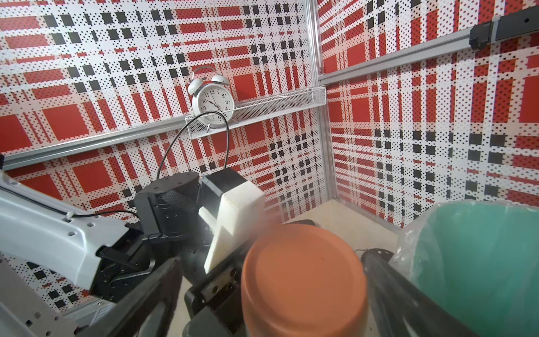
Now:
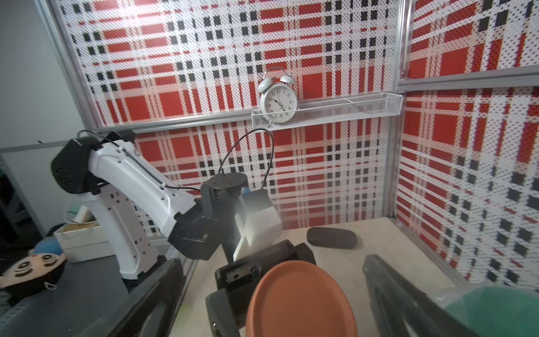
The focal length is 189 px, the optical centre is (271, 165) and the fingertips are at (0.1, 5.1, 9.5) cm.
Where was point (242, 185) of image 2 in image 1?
[196, 180]
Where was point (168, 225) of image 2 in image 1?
[86, 269]
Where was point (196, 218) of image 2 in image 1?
[133, 246]
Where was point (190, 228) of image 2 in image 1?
[125, 261]
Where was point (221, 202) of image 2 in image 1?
[169, 209]
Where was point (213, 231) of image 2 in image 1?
[162, 254]
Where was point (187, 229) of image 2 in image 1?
[121, 264]
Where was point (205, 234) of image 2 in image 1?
[151, 260]
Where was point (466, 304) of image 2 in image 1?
[431, 227]
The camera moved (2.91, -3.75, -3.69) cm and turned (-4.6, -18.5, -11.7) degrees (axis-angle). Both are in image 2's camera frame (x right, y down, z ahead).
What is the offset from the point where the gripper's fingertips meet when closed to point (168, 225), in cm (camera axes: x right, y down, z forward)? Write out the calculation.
Same point in image 1: (86, 269)
Lens distortion: small
Corrected for the turn = (86, 269) rotated by (4.6, 18.5, 11.7) degrees = (171, 206)
Parallax in y = 206 − 225 = -19 px
Pixels from centre = 206 − 165 = 41 px
Depth = (focal length × move down − pixels from centre × move ahead) / parallax = (189 × (-3.75) − 41 × (-3.69)) / (-19) = (-708.75 − (-151.29)) / (-19) = -557.46 / (-19) = 29.3 cm
Right of the camera ≈ -16.0 cm
Down from the camera ≈ 8.7 cm
Offset = (right, down, depth) − fingertips = (-16.0, 8.7, 29.3) − (0.1, 5.1, 9.5) = (-16.1, 3.6, 19.8) cm
Between the fingers? no
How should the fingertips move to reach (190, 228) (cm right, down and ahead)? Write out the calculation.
Same point in image 1: (125, 261)
Lens distortion: small
Corrected for the turn = (125, 261) rotated by (4.6, 18.5, 11.7) degrees = (196, 209)
Parallax in y = 209 − 228 = -19 px
Pixels from centre = 209 − 165 = 44 px
Depth = (focal length × move down − pixels from centre × move ahead) / parallax = (189 × (-3.75) − 44 × (-3.69)) / (-19) = (-708.75 − (-162.36)) / (-19) = -546.39 / (-19) = 28.8 cm
Right of the camera ≈ -12.4 cm
Down from the camera ≈ 8.9 cm
Offset = (right, down, depth) − fingertips = (-12.4, 8.9, 28.8) − (0.1, 5.1, 9.5) = (-12.5, 3.8, 19.3) cm
Between the fingers? no
